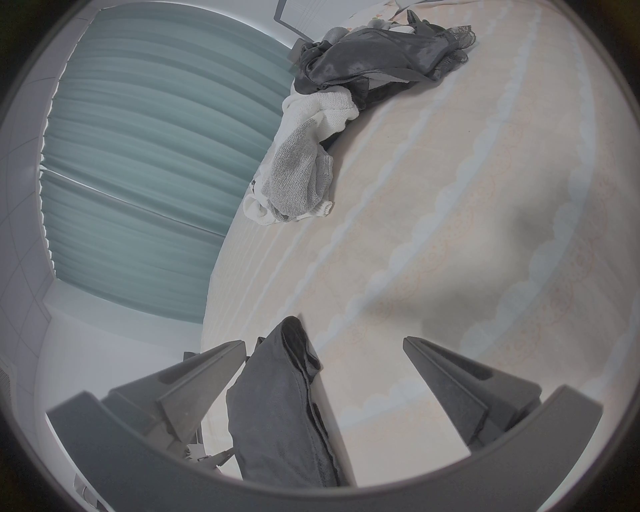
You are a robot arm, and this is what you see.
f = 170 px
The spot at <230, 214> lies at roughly 1473 mm from the camera.
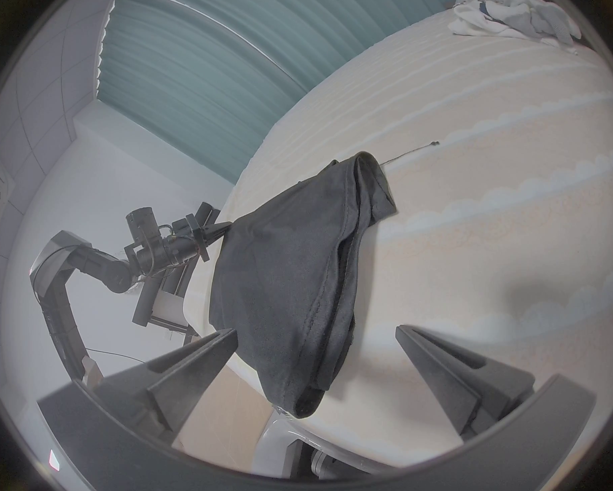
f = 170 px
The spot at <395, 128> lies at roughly 169 mm from the camera.
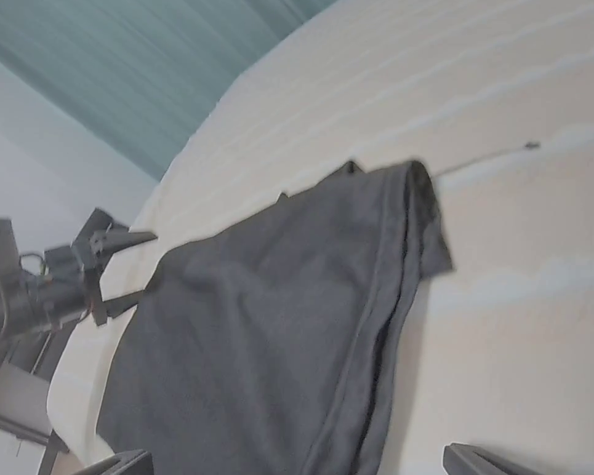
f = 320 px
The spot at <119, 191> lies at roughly 2167 mm from the camera.
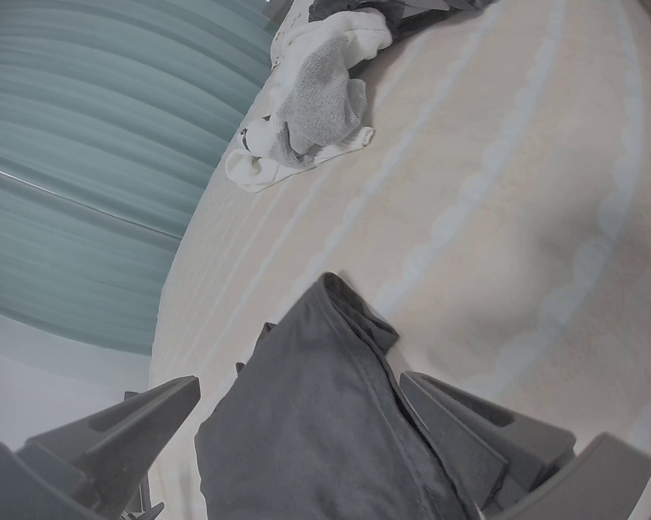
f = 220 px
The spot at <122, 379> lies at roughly 1447 mm from the camera.
